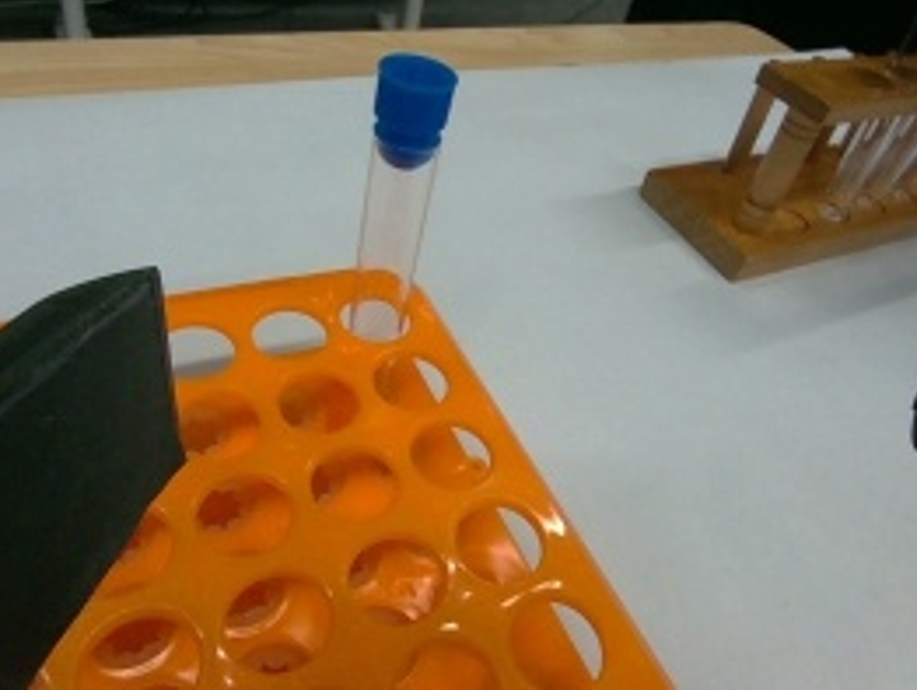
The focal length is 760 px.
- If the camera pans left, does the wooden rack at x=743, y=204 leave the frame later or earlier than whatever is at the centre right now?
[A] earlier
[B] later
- A
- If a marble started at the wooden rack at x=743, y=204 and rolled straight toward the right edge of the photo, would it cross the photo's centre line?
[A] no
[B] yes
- A
